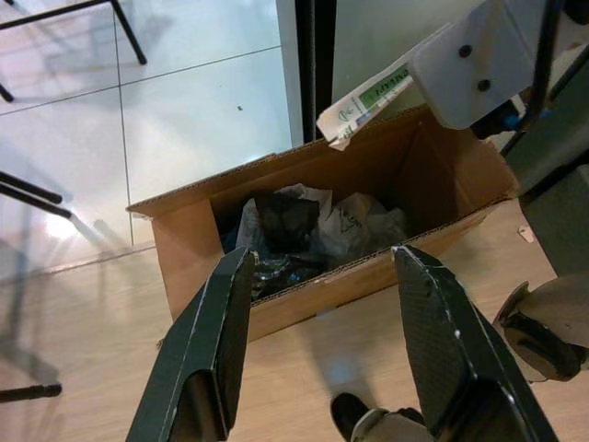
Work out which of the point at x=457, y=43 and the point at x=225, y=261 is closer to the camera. The point at x=225, y=261 is nearer the lens.
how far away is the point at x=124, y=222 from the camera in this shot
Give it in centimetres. That's 85.3 centimeters.
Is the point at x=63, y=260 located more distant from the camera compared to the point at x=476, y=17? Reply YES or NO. YES
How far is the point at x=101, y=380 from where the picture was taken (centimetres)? Around 73.9 centimeters.
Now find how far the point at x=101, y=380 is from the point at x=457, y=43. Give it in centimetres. About 83.2 centimeters apart.
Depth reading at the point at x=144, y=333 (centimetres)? It's 76.6 centimeters away.
